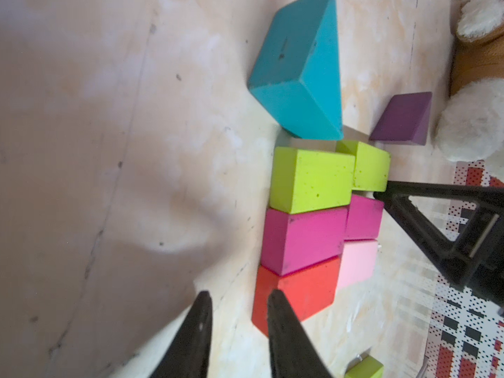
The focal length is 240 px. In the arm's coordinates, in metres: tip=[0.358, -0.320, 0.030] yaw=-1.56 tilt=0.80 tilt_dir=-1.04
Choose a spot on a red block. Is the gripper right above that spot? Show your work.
Red block: pixel (308, 285)
Spot straight below the gripper: (216, 287)
Error right in the picture ≈ 0.050 m
Error up in the picture ≈ -0.012 m
Picture right, in the arm's axes = (cos(yaw), sin(yaw)) = (cos(-1.56), sin(-1.56)) = (0.011, -1.000)
Picture up, in the arm's axes = (-sin(yaw), cos(yaw)) = (1.000, 0.011)
Move = error right * picture right + error up * picture up = 0.050 * (0.011, -1.000) + (-0.012) * (1.000, 0.011) = (-0.011, -0.050) m
Goal = tip + move = (0.358, -0.320) + (-0.011, -0.050) = (0.347, -0.370) m
Length of the move = sqrt((-0.011)^2 + (-0.050)^2) = 0.051 m
Lined up (within 0.02 m)? 0.051 >= 0.02, so no
